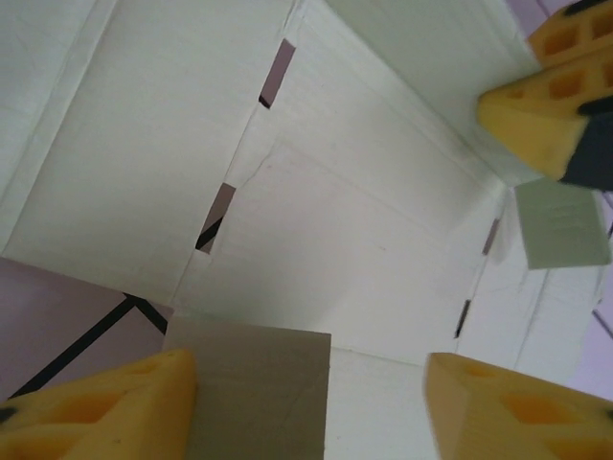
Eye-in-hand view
**Question:** How far from the camera would you say the spot at column 109, row 168 is (centimetres)? Roughly is fine.
**Answer:** around 11 centimetres

**Question:** what is distance between the spot at column 452, row 284 and the spot at column 109, row 168
(Unit: centimetres) Roughly is fine.
**Answer:** around 16 centimetres

**Question:** The spot at column 553, row 378: less than 50 centimetres from camera? (Y/N)
**Answer:** Y

**Question:** Please tell me the depth of the spot at column 452, row 284 as seen from the camera. (Unit: centimetres) Roughly is fine.
**Answer:** around 19 centimetres

**Question:** How far does the spot at column 200, row 155 lie from the point of view of this shot (centimetres)? Roughly is fine.
**Answer:** around 12 centimetres

